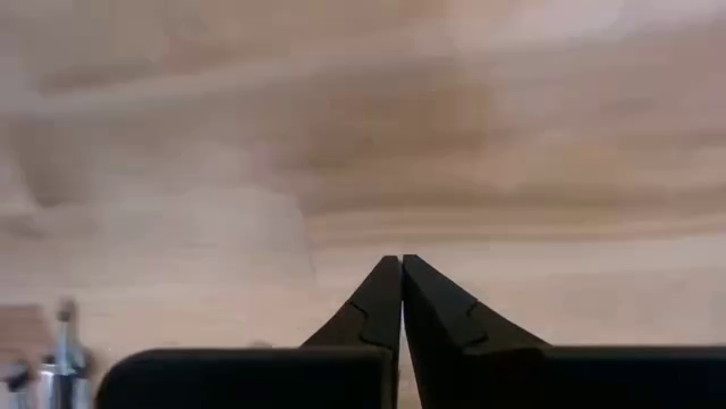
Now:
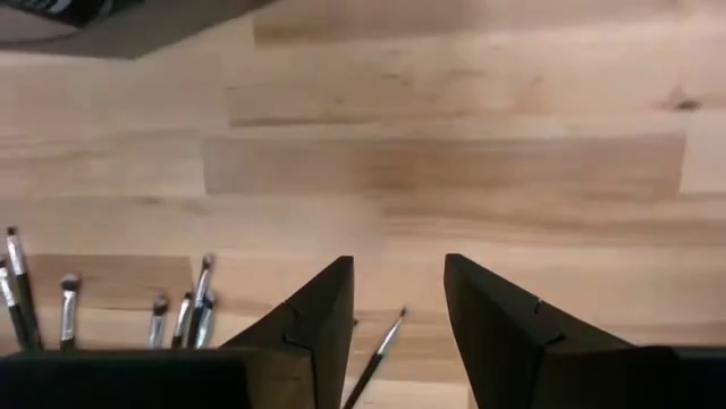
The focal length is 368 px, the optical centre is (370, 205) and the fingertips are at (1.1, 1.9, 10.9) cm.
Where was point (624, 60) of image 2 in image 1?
out of view
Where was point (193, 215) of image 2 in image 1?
[24, 242]
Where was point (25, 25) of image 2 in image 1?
out of view
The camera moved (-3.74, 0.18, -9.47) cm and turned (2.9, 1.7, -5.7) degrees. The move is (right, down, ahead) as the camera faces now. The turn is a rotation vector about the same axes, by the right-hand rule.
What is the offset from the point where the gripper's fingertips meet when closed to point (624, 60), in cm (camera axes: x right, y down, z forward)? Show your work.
In image 1: out of view, so can't triangulate
Depth by eye ≈ 19.4 cm
Right of the camera = (x − centre x) × depth / focal length = (624 − 370) × 19.4 / 368 = 13.4 cm
Down from the camera = (y − centre y) × depth / focal length = (60 − 205) × 19.4 / 368 = -7.6 cm
Offset = (right, down, depth) − fingertips = (13.4, -7.6, 19.4) − (1.1, 1.9, 10.9) = (12.3, -9.5, 8.5) cm
If I closed now, would that point be between the fingertips? no
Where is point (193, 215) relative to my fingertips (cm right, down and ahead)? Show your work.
In image 1: (24, 242)
Lens distortion: small
With the camera's turn undone = (24, 242) rotated by (-2.9, -1.7, 5.7) degrees = (-2, 226)
Parallax in x = -2 − 193 = -195 px
Pixels from centre = -2 − 370 = -372 px
Depth = (focal length × move right − pixels from centre × move ahead) / parallax = (368 × (-3.74) − (-372) × (-9.47)) / (-195) = (-1376.32 − 3522.84) / (-195) = -4899.16 / (-195) = 25.1 cm
Right of the camera = (x − centre x) × depth / focal length = (193 − 370) × 25.1 / 368 = -12.1 cm
Down from the camera = (y − centre y) × depth / focal length = (215 − 205) × 25.1 / 368 = 0.7 cm
Offset = (right, down, depth) − fingertips = (-12.1, 0.7, 25.1) − (1.1, 1.9, 10.9) = (-13.2, -1.2, 14.2) cm
If I closed now, would that point be between the fingertips? no
